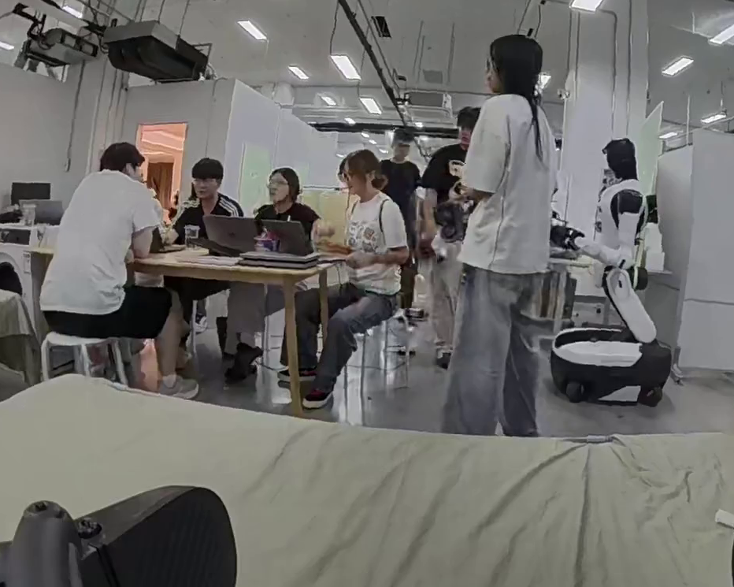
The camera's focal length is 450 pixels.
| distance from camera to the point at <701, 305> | 242 cm. |
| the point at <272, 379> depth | 264 cm. |
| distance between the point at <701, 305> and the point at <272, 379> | 283 cm. |
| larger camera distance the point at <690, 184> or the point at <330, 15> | The point at <330, 15>. |
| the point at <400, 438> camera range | 102 cm. |
